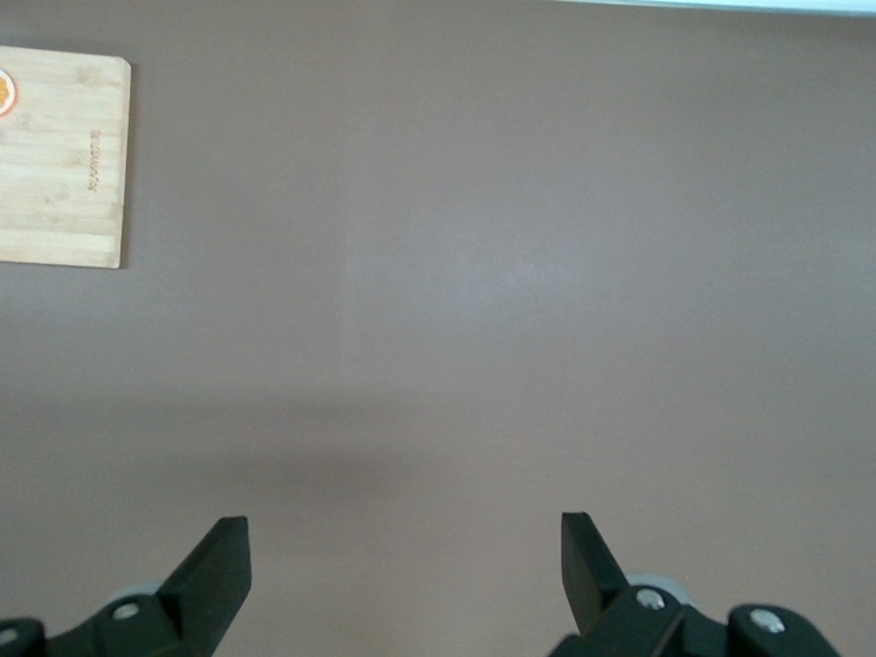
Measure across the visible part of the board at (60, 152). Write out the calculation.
Physical span ≈ 23.9 cm
Edges: (54, 263), (66, 53)
Span in the image = √((66 − 54)² + (263 − 53)²) = 210 px
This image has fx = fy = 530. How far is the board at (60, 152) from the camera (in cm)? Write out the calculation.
Depth = focal length × physical span / span in the image = 530 × 23.9 / 210 = 60.3 cm
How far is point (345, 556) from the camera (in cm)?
63.3
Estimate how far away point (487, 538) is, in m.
0.640
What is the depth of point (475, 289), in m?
0.634
